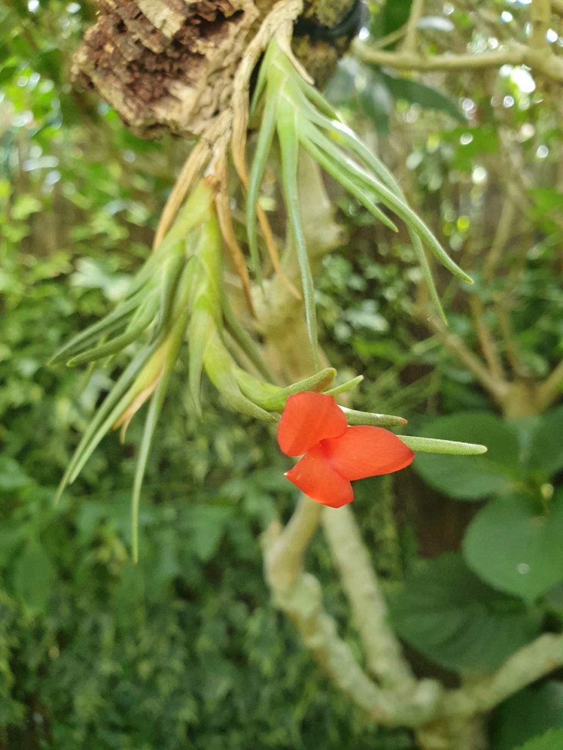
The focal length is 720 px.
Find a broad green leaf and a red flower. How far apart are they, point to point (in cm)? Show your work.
Broad green leaf: pixel (460, 617), depth ≈ 46.4 cm
Red flower: pixel (333, 449), depth ≈ 13.9 cm
Gap across the image ≈ 17.6 cm
Depth gap = 46.4 − 13.9 = 32.5 cm
Straight-line distance = √(gap across the image² + depth gap²) = √(17.6² + 32.5²) = 37.0 cm
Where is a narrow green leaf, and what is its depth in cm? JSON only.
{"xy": [296, 216], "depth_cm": 17.0}
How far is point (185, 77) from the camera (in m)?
0.20
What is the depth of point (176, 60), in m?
0.20
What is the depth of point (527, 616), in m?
0.46
